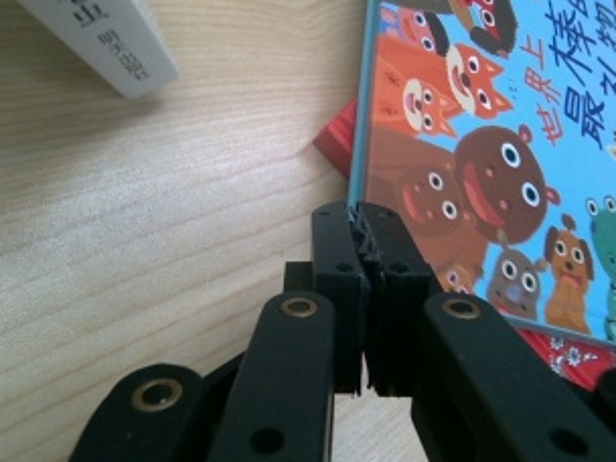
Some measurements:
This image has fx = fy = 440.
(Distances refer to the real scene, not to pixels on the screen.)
distance from pixel <309, 177> to pixel <552, 37> is roughly 14.6 cm
Depth-wise, of pixel <63, 390> and pixel <181, 379>, the nearer is pixel <181, 379>.
Straight-line distance, pixel <582, 157> to pixel <63, 390>: 20.9 cm.
A straight line from pixel <181, 379> to pixel <469, 132> would be 14.1 cm long.
The range from the camera to pixel <552, 37> is 20.1 cm.
Between pixel <309, 177> and pixel <582, 157>, the more distant from the lens is pixel <582, 157>.
